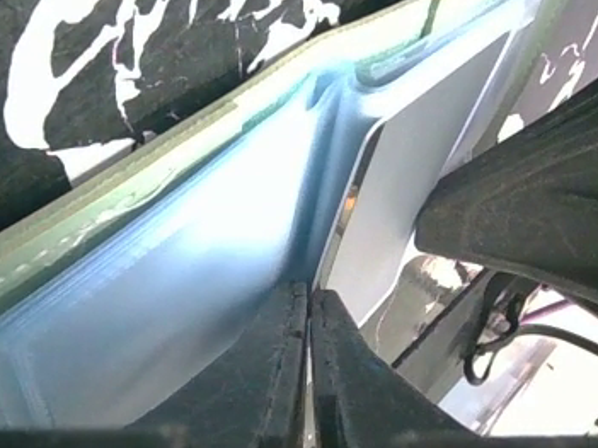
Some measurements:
> dist the spot at column 113, row 360 to the inner panels at column 280, row 203 in inches?
1.5 inches.
> dist the spot at column 552, row 178 to the spot at column 132, row 385 in inches?
4.1 inches.
> dist the spot at column 7, row 406 to the spot at column 493, row 258 in inches?
4.8 inches.
